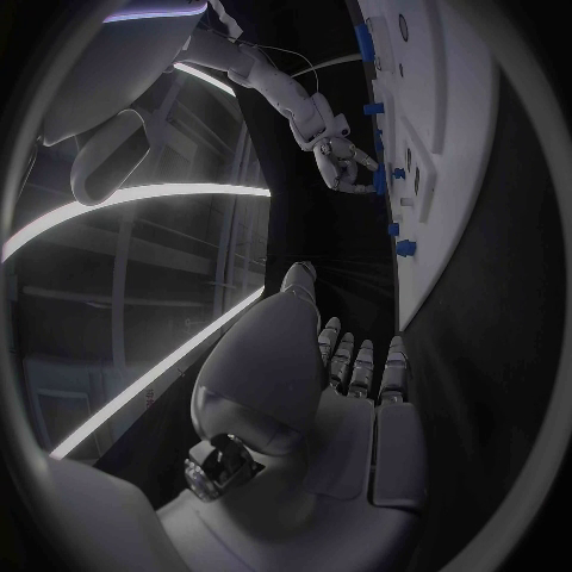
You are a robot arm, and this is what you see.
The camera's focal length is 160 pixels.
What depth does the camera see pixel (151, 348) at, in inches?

Approximately 56 inches.

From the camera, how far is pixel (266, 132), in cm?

It's roughly 107 centimetres from the lens.

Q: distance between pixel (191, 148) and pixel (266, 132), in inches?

roughly 57 inches

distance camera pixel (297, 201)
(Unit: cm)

135 centimetres.

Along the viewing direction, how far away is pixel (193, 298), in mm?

The camera is 1884 millimetres from pixel (193, 298).

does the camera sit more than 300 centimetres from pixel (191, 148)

No

